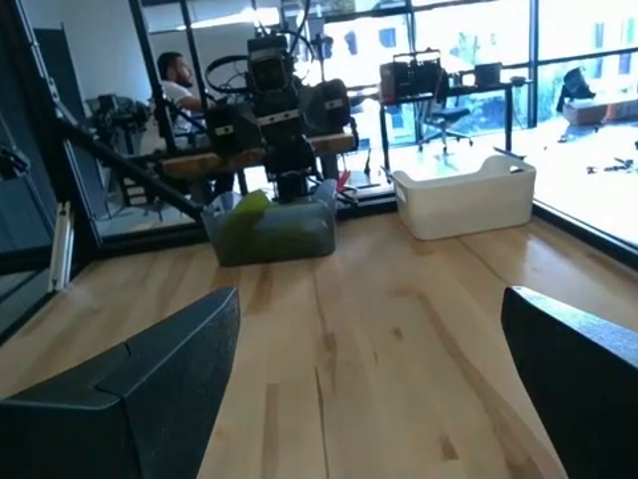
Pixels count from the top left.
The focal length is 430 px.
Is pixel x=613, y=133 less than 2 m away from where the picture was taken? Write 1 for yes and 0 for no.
0
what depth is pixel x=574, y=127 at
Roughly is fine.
About 4.0 m.
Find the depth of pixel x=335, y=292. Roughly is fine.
About 0.5 m.
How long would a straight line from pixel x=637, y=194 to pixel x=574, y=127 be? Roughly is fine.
About 1.2 m.
